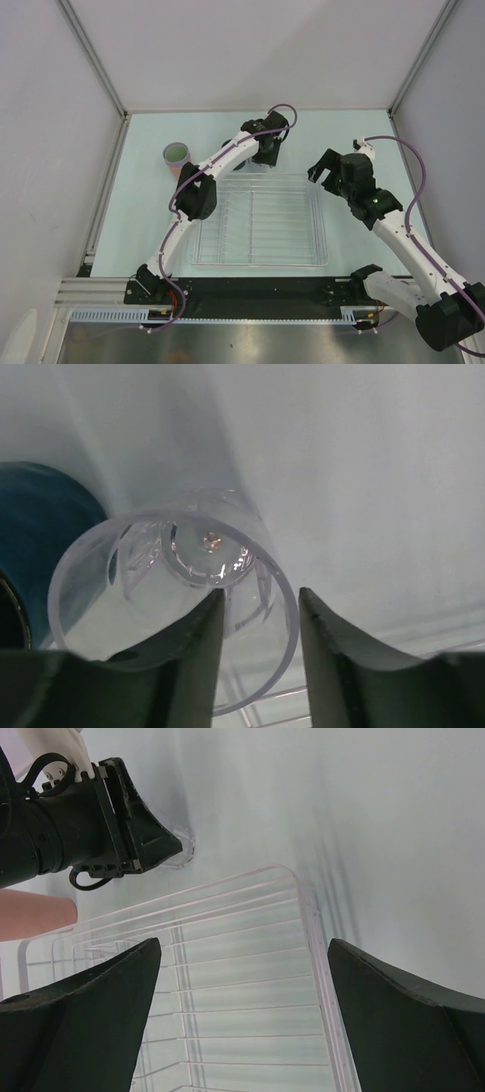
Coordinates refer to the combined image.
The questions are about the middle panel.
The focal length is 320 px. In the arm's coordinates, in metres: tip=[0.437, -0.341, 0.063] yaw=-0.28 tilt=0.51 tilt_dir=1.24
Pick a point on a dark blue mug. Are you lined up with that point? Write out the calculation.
Dark blue mug: at (41, 529)
Spot straight below the gripper: (259, 558)
Error right in the image ≈ -0.083 m
Error up in the image ≈ 0.036 m
Image right, in the arm's axes = (cos(yaw), sin(yaw)) = (cos(-0.28), sin(-0.28)) = (0.961, -0.276)
Image up, in the arm's axes = (-sin(yaw), cos(yaw)) = (0.276, 0.961)
Move = error right × image right + error up × image up = -0.083 × (0.961, -0.276) + 0.036 × (0.276, 0.961) = (-0.070, 0.058) m
Target = tip + move = (0.437, -0.341) + (-0.070, 0.058) = (0.367, -0.283) m
Distance to move = √((-0.070)² + 0.058²) = 0.091 m
Lined up (within 0.02 m)? 0.091 ≥ 0.02, so no
